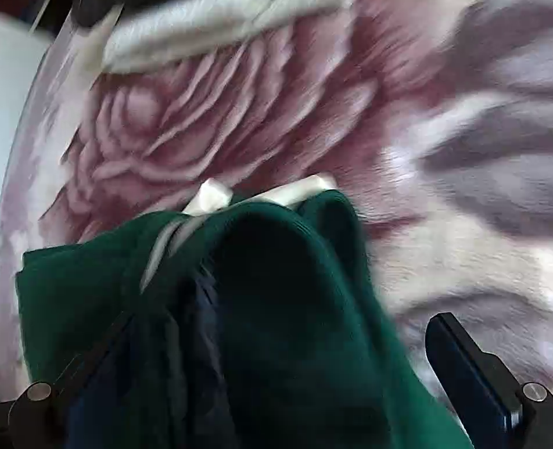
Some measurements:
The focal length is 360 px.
Question: delta depth the spot at pixel <27, 81> vs the spot at pixel <361, 186>?
Options: 24 centimetres | 105 centimetres | 11 centimetres | 50 centimetres
Answer: 105 centimetres

Question: Depth to the spot at pixel <527, 111>, please.
Options: 24 centimetres | 13 centimetres | 41 centimetres
Answer: 13 centimetres

Question: At what distance from the camera does the spot at pixel <497, 14> appear?
Options: 14 centimetres | 29 centimetres | 111 centimetres | 56 centimetres
Answer: 14 centimetres

Question: Distance of the spot at pixel <469, 316> from the lens?
Options: 21 centimetres | 14 centimetres
Answer: 14 centimetres

Question: distance from the spot at pixel <469, 316> to the spot at pixel <216, 33>?
Options: 39 centimetres | 27 centimetres
Answer: 27 centimetres

Question: In this picture, how far from the camera is the spot at pixel <216, 33>?
Options: 26 centimetres | 5 centimetres | 15 centimetres | 8 centimetres
Answer: 26 centimetres

Question: What is the direct line distance between the spot at pixel <527, 111> and the spot at pixel <468, 388>?
Options: 13 centimetres | 1 centimetre | 3 centimetres | 6 centimetres
Answer: 13 centimetres

Question: distance camera the spot at pixel <468, 388>
Options: 8 centimetres | 16 centimetres
Answer: 8 centimetres

